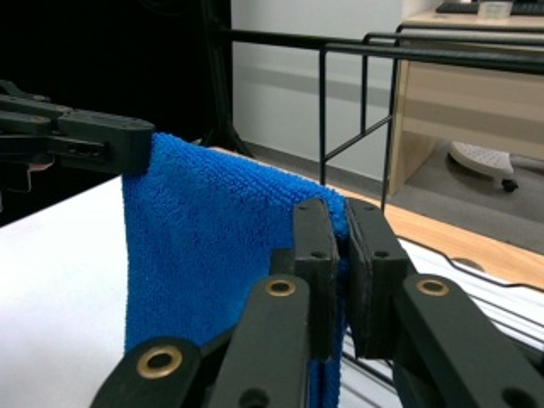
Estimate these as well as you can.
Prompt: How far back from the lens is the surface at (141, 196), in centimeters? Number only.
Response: 18.3

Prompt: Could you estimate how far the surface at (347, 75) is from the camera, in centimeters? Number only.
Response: 153.0

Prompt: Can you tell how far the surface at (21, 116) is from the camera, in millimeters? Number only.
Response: 171

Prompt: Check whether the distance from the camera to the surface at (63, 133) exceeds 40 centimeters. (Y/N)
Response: N.

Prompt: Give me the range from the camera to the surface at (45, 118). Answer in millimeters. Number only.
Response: 174

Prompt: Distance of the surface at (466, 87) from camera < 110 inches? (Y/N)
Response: Y.

